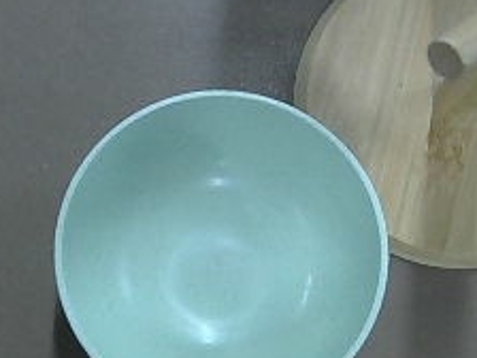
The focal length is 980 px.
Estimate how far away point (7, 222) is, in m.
0.454
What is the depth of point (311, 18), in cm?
47.0
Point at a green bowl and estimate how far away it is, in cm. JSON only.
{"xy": [224, 237], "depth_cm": 43.9}
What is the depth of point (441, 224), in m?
0.443
